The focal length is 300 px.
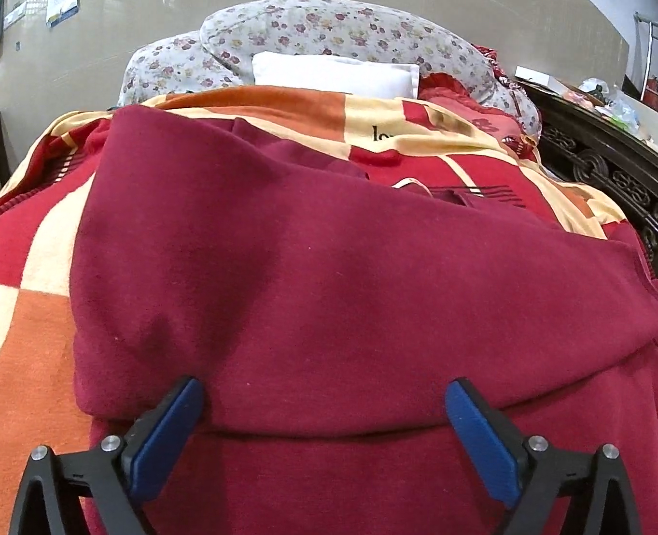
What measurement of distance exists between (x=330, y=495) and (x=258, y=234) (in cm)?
10.2

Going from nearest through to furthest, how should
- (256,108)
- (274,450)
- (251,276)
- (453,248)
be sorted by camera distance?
1. (274,450)
2. (251,276)
3. (453,248)
4. (256,108)

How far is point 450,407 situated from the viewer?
0.096 meters

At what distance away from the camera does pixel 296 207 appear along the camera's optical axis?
12.7cm

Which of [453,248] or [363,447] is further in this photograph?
[453,248]

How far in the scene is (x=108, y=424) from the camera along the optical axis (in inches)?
3.28

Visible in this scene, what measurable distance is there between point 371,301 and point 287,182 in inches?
2.60

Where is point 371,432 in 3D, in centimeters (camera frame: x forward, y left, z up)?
(9.5, -1.6, -5.9)

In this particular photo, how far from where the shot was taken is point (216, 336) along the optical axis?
10.1 cm

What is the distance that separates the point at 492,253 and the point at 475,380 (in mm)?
64

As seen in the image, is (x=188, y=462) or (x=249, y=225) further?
(x=249, y=225)

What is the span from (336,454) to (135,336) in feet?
0.282

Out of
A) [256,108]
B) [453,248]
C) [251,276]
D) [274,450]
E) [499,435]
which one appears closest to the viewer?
[499,435]

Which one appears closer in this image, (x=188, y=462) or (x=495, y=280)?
(x=188, y=462)

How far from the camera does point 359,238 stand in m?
0.123

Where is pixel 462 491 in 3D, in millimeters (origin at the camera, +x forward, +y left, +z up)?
(80, -51, -83)

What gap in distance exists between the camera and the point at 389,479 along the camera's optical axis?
0.085 meters

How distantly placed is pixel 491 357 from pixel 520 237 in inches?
3.06

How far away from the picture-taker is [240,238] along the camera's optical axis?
4.45 inches

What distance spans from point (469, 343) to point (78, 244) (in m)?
0.178

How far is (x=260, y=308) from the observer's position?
0.353ft

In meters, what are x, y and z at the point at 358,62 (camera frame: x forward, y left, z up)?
(0.613, -0.074, 0.516)

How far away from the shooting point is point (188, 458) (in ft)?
0.270
